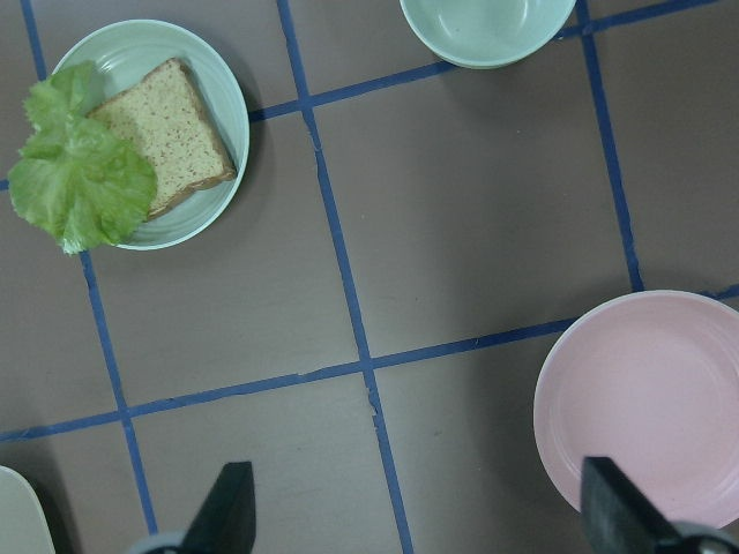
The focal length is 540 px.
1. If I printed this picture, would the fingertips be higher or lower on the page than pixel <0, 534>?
higher
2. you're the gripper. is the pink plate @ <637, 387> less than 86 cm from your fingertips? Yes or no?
yes
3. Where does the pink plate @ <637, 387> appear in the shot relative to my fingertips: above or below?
above
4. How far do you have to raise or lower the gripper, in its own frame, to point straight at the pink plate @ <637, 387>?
down: 6.7 cm
